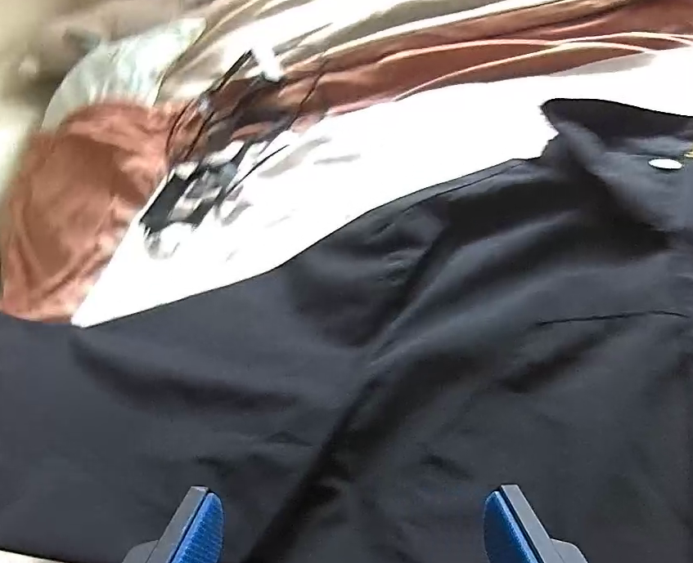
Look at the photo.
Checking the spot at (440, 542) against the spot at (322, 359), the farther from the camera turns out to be the spot at (322, 359).
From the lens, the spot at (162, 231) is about sixty centimetres away.
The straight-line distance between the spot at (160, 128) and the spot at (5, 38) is sixty-nine centimetres.
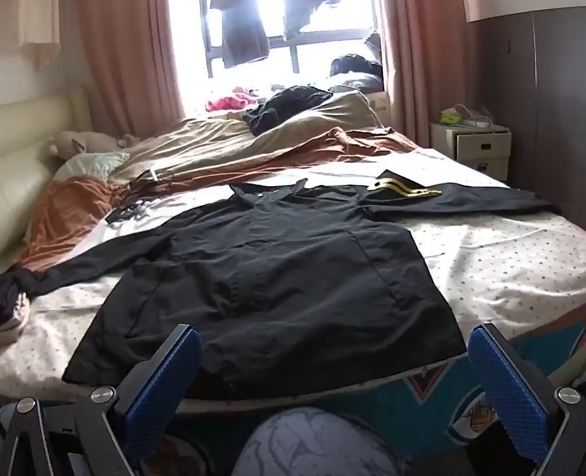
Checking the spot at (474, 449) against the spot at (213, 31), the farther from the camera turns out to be the spot at (213, 31).
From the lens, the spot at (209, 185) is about one hundred twelve centimetres away.
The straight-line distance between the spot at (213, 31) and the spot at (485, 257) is two hundred eighty-two centimetres.
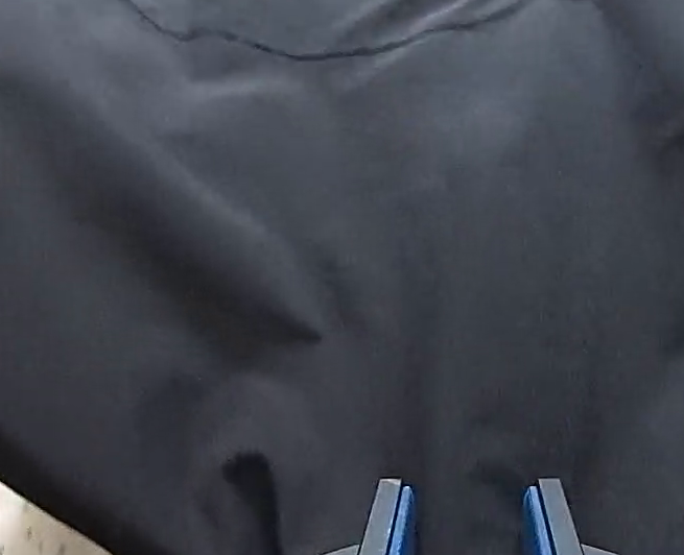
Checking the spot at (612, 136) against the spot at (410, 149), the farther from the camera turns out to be the spot at (410, 149).
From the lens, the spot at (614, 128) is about sixteen centimetres away.
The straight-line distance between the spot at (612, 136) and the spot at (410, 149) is six centimetres.
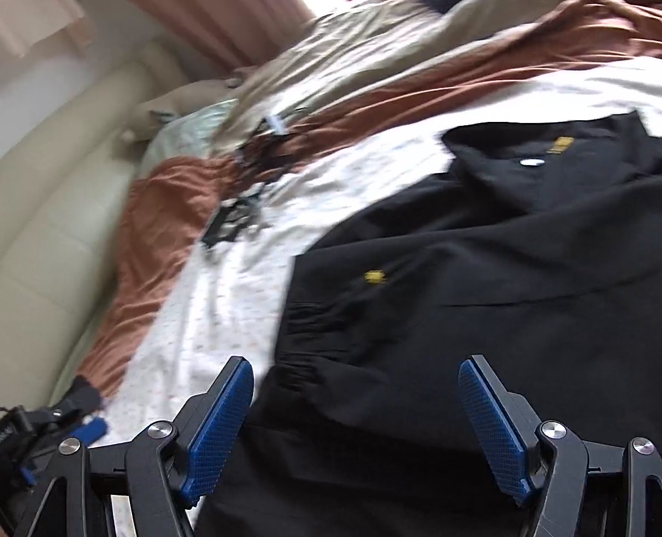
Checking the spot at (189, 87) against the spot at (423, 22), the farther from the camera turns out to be the spot at (189, 87).
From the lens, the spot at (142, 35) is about one hundred fourteen centimetres away.
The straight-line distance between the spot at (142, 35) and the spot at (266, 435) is one hundred seventy-four centimetres.
